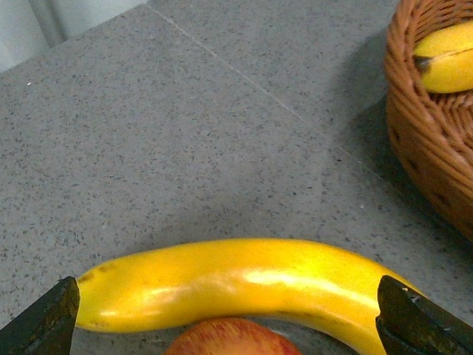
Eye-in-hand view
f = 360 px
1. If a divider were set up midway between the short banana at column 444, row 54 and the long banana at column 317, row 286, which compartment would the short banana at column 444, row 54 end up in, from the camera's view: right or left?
Right.
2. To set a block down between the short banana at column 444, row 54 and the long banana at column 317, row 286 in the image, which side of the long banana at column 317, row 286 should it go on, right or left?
Right.
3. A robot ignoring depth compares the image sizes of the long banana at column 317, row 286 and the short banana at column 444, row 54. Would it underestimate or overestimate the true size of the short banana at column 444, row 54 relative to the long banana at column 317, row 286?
Underestimate.
